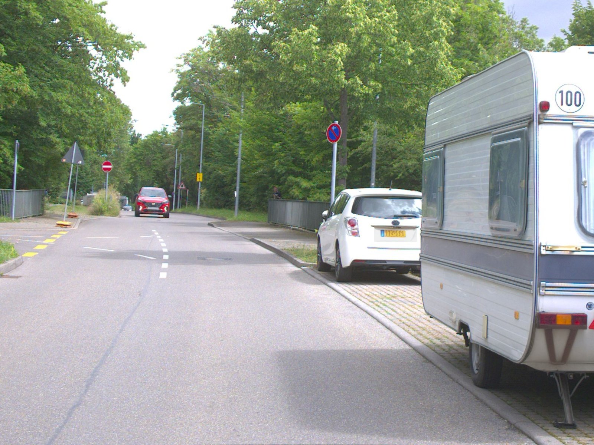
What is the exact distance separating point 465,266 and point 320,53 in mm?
16445

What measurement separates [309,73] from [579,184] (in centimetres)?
1938

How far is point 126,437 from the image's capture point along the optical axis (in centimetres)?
815

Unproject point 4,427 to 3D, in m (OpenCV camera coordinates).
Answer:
(-1.94, 1.35, 8.41)

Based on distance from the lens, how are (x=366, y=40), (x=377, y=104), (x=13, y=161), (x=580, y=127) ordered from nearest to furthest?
(x=580, y=127) → (x=366, y=40) → (x=377, y=104) → (x=13, y=161)

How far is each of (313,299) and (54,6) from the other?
35.5 m

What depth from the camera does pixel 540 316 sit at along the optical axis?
7.87 metres

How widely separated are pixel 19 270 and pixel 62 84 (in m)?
27.3

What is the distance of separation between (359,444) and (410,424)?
0.74m

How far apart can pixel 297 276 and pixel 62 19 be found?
97.4 feet

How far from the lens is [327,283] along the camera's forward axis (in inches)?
869

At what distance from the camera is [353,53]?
1027 inches

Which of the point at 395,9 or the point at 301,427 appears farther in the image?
the point at 395,9

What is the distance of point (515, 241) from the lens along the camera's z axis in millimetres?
8613

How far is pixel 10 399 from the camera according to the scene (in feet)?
31.2

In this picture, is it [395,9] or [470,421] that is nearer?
[470,421]

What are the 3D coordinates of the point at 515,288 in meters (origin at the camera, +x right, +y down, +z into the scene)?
(1.46, 0.44, 8.47)

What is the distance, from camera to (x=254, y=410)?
9.21 m

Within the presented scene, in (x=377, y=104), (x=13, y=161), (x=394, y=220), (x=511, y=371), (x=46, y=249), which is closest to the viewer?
(x=511, y=371)

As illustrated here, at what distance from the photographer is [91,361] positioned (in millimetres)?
11675

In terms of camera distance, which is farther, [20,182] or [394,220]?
[20,182]

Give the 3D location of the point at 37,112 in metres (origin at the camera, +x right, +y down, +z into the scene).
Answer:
(-10.47, -4.40, 51.21)

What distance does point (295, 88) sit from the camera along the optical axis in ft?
96.6
